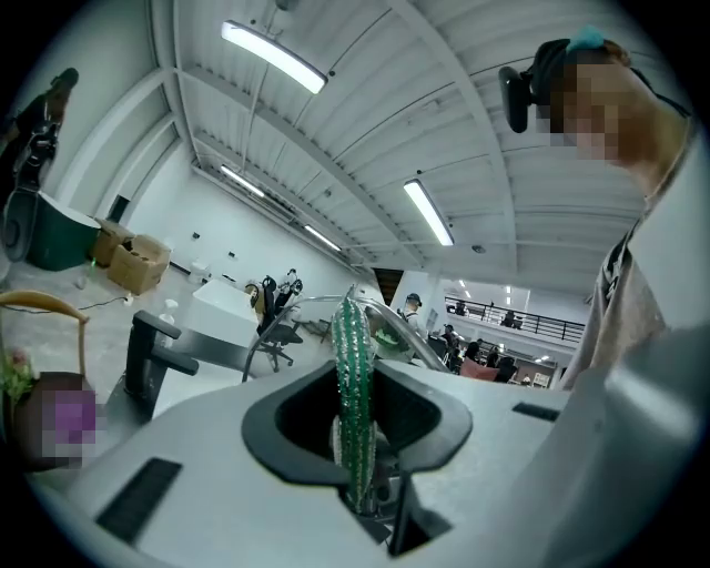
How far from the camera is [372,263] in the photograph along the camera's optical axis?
471.4 centimetres

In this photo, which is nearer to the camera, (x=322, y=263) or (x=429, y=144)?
(x=429, y=144)

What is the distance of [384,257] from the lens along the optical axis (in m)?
4.575

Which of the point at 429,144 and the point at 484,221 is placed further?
the point at 484,221

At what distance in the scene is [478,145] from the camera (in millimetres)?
1109

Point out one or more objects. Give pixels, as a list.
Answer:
- green scrubbing cloth [356,388]

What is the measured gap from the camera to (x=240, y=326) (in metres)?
1.594

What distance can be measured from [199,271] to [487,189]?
18.563ft

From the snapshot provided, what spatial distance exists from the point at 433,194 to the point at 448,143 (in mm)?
791

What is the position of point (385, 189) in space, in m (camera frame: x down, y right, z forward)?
(-1.416, 0.507, 2.345)

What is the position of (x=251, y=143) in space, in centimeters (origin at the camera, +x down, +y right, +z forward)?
(-249.8, -182.9, 222.9)

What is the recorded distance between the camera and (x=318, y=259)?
484.0 centimetres

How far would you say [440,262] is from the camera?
11.535ft

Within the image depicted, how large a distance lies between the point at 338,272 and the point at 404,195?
10.575ft

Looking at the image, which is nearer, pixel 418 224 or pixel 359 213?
pixel 418 224

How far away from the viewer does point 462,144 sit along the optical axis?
3.921ft

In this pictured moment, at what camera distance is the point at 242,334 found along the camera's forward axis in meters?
1.611

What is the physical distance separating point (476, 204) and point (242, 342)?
333.1 centimetres
